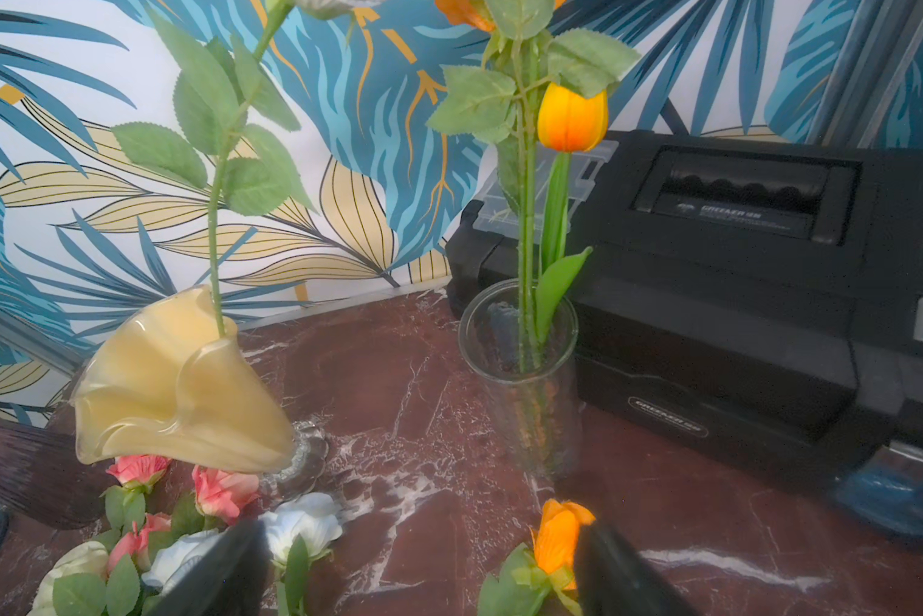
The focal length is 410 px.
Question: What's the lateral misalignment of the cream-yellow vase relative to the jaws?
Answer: Left: 6.6 inches.

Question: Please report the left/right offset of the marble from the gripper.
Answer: Right: 11.4 inches.

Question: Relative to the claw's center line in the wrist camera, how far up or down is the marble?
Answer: Down: 8.7 inches.

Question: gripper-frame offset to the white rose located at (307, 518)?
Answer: Left: 4.3 inches, down: 10.4 inches, forward: 8.2 inches.

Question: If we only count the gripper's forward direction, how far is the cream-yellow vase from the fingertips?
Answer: ~7.9 inches.

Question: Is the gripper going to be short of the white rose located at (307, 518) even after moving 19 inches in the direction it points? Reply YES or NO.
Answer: NO.

